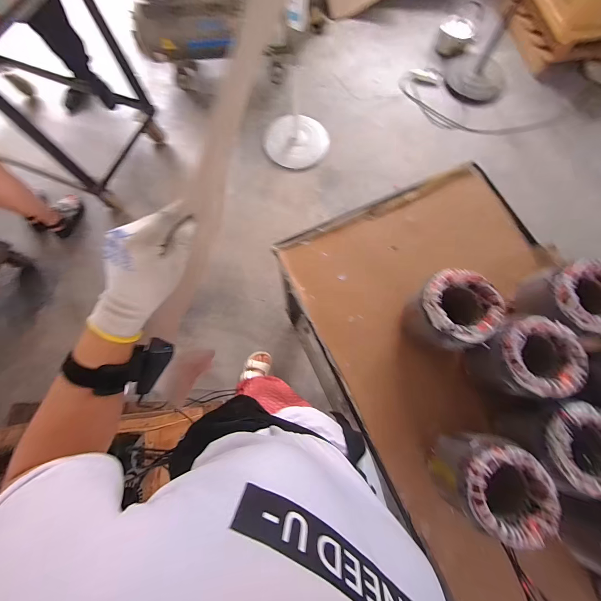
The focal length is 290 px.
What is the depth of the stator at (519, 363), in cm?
56.8
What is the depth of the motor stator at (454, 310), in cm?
60.0
